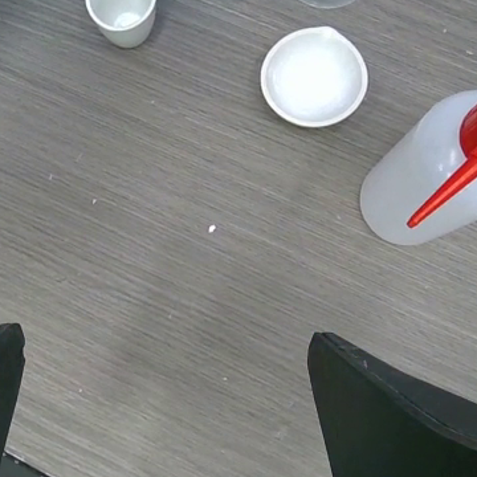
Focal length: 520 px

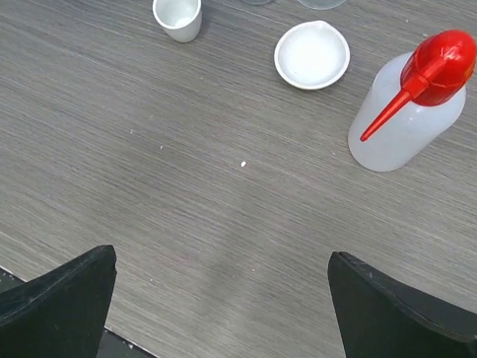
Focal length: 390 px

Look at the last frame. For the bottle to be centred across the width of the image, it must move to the left.
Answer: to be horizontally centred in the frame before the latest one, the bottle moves left.
